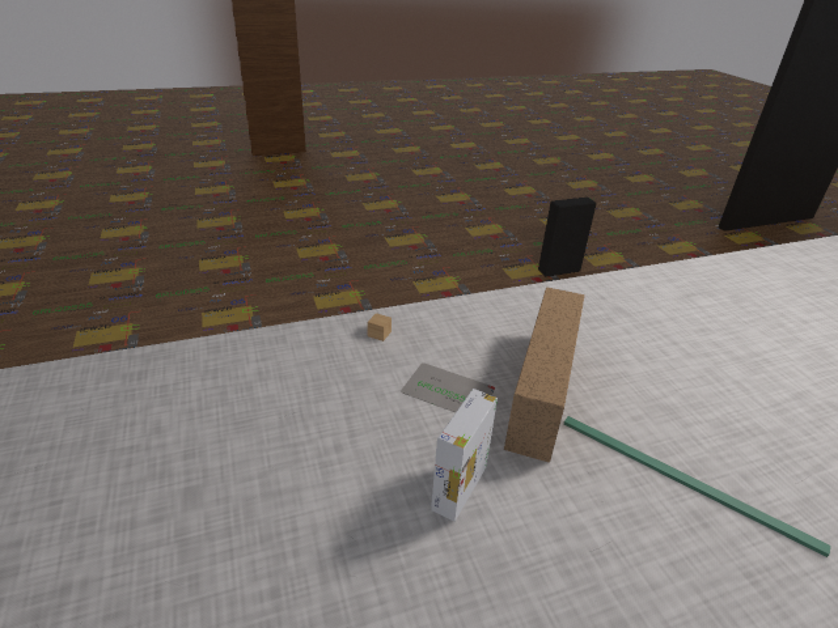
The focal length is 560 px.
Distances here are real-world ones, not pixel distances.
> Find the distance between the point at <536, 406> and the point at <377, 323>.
approx. 22.9 cm
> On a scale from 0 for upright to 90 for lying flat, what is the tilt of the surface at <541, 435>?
approx. 0°
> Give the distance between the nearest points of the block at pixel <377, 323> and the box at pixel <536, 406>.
approx. 16.3 cm
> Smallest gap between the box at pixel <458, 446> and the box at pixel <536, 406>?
approx. 2.8 cm
